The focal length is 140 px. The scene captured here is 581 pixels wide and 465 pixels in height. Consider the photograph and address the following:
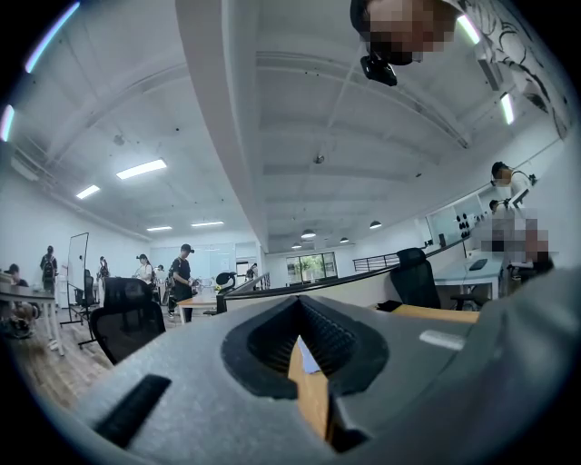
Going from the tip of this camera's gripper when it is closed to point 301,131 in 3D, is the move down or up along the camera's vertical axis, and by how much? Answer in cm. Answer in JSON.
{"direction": "up", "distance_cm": 199.3}

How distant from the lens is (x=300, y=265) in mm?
6379

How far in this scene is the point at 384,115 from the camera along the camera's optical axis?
196.2 cm

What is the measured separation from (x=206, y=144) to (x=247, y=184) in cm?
184.4

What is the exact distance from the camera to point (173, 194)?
10.889 ft

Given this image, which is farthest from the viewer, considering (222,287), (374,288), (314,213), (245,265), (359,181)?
(314,213)

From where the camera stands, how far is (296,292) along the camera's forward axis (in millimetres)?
929

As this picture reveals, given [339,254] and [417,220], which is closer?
[417,220]

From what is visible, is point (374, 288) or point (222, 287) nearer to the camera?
point (374, 288)

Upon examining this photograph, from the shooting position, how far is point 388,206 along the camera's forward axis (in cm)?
513.7

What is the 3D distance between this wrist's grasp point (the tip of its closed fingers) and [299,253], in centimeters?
659.8

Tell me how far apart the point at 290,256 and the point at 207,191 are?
14.789ft

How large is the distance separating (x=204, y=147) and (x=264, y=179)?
166.9cm

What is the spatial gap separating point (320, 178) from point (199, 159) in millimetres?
3158

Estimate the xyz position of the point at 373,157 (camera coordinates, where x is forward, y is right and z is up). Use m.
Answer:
(3.146, 2.092, 1.933)

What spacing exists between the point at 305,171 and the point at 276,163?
2.706 ft

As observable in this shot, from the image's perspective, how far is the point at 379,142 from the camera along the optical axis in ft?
8.671

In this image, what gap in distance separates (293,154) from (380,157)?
2.378 meters

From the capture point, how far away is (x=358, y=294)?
985 mm

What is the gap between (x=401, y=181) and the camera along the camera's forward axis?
413.5 centimetres

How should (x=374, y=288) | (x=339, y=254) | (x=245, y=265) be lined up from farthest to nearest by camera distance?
1. (x=339, y=254)
2. (x=245, y=265)
3. (x=374, y=288)

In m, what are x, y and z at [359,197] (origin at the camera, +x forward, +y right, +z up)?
(5.061, 2.544, 1.265)

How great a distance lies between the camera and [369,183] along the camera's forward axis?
4.250 metres

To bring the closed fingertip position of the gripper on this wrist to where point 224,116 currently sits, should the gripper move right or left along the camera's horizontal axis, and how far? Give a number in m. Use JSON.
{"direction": "left", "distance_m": 0.485}

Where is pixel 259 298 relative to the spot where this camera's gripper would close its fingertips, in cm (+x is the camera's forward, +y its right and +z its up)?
(76.2, -25.8, -42.3)

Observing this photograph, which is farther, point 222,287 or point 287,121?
point 287,121

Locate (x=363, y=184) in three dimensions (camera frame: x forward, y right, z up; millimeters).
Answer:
(4299, 2328, 1532)
